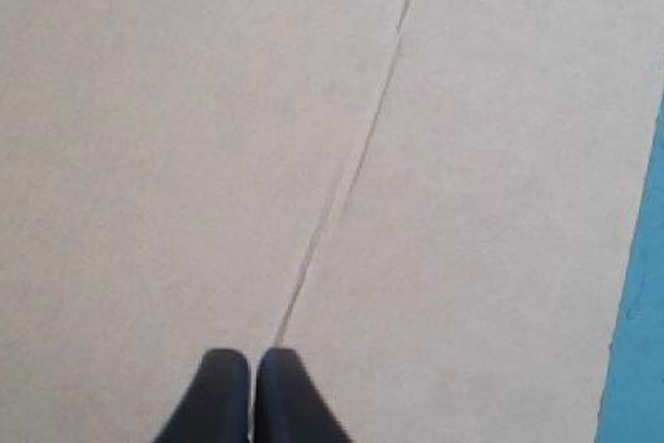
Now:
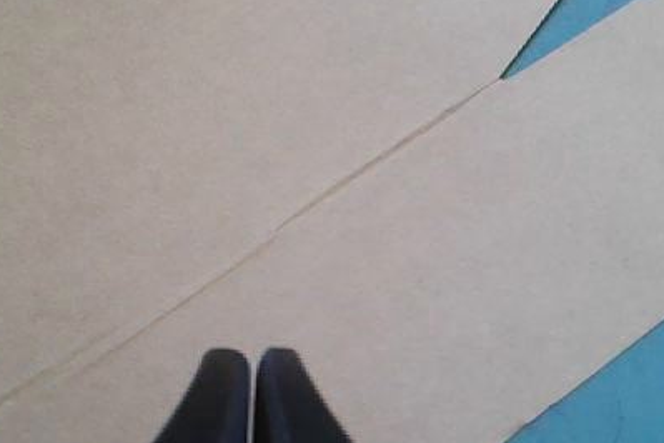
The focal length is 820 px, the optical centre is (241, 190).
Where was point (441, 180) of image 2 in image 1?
[396, 173]
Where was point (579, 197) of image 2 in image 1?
[532, 185]
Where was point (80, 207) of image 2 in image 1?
[36, 213]
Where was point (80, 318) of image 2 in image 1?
[39, 325]
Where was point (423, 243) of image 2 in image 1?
[380, 237]
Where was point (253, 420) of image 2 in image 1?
on the gripper
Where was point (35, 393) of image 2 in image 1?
out of view
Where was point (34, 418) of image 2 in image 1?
out of view
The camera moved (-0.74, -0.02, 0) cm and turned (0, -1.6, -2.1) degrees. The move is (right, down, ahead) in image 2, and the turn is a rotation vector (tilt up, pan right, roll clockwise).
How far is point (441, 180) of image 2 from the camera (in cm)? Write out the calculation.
Match in image 1: (396, 173)
Lens distortion: small
With the camera's turn undone = (396, 173) rotated by (0, 1.6, 2.1) degrees = (420, 179)
Shift in x = 420 − 441 = -21 px
Pixels from centre = 420 − 241 = 179 px
Depth = (focal length × move right − pixels from centre × move ahead) ÷ shift = (820 × (-0.74) − 179 × 0) ÷ (-21) = (-606.8 − 0) ÷ (-21) = -606.8 ÷ (-21) = 28.9 cm
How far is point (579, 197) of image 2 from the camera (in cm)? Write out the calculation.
Match in image 1: (532, 185)
Lens distortion: small
With the camera's turn undone = (532, 185) rotated by (0, 1.6, 2.1) degrees = (558, 196)
Shift in x = 558 − 579 = -21 px
Pixels from centre = 558 − 241 = 317 px
Depth = (focal length × move right − pixels from centre × move ahead) ÷ shift = (820 × (-0.74) − 317 × 0) ÷ (-21) = (-606.8 − 0) ÷ (-21) = -606.8 ÷ (-21) = 28.9 cm
